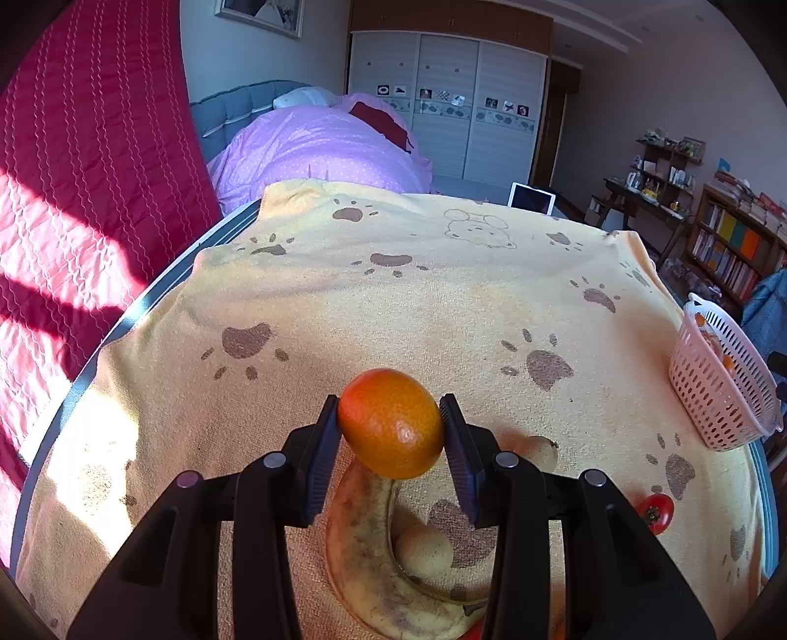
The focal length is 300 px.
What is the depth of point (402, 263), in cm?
29.8
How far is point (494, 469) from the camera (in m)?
0.071
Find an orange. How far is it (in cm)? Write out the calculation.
Position in the image: (389, 418)
Edge pixels: (352, 449), (431, 397)
Apparent span = √((431 - 352)² + (449 - 397)²) = 95 px
Physical span ≈ 3.3 cm
Distance = focal length × physical span / apparent span = 300 × 3.3 / 95 = 10.4 cm
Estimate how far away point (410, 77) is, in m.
2.672
